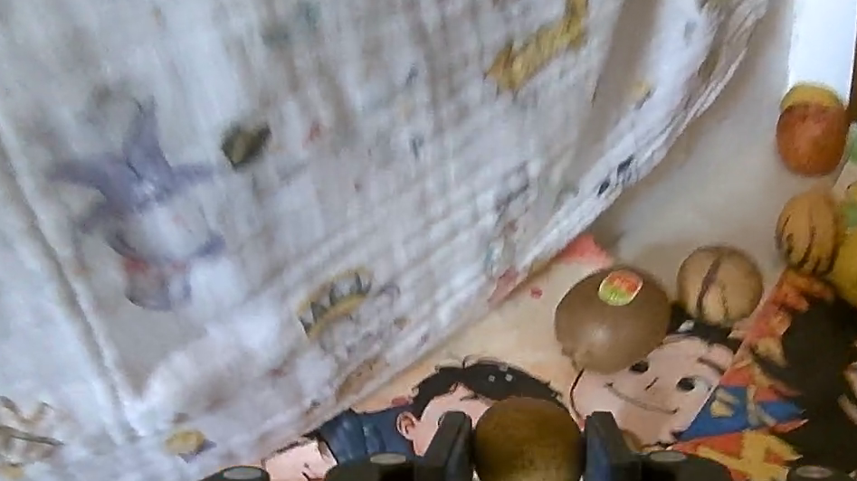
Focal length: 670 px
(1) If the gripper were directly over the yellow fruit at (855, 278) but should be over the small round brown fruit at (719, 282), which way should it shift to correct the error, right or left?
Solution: Left
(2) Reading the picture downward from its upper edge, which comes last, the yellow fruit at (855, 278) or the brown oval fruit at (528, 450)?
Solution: The brown oval fruit
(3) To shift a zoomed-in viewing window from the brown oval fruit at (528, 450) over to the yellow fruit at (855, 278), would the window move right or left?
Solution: Right
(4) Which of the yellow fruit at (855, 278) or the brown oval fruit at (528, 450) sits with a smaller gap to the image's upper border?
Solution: The yellow fruit
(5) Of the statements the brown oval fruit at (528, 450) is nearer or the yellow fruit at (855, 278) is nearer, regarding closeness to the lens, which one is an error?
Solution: The yellow fruit is nearer
